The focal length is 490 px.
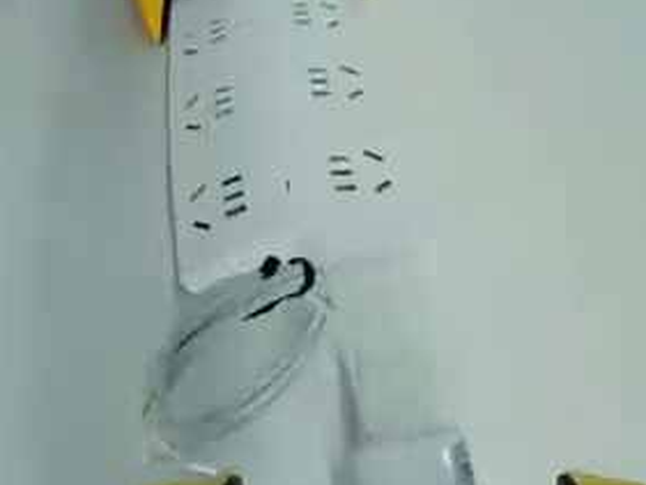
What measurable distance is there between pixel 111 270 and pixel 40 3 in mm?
227

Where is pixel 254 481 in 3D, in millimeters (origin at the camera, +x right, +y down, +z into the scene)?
(-28, 86, 162)

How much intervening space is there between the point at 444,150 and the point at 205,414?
14.9 centimetres

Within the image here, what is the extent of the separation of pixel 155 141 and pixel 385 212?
0.118 meters

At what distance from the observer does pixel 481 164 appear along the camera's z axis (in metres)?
0.205

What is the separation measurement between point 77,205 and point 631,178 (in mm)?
264

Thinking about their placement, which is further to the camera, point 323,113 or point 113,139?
point 113,139

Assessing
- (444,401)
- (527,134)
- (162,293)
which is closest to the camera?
(444,401)

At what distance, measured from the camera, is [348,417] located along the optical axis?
0.553ft

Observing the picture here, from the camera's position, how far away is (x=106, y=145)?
0.219 metres

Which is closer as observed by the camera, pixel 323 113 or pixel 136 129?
pixel 323 113

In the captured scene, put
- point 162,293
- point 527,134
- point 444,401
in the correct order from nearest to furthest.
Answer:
point 444,401 → point 162,293 → point 527,134

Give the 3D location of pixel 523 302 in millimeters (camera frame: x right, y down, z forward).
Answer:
(79, 24, 181)

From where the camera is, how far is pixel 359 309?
18.3 cm

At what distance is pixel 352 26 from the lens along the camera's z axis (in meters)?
0.203

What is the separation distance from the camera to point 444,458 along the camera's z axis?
12.7 cm

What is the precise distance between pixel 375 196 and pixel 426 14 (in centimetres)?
13.5

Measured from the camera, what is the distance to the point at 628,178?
201 mm

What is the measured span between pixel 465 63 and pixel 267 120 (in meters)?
0.112

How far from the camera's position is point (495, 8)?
245mm

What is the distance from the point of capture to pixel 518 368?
171 millimetres

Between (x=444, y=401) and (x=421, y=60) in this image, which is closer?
(x=444, y=401)

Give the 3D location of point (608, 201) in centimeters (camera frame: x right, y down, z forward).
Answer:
(13.0, -2.1, 19.6)
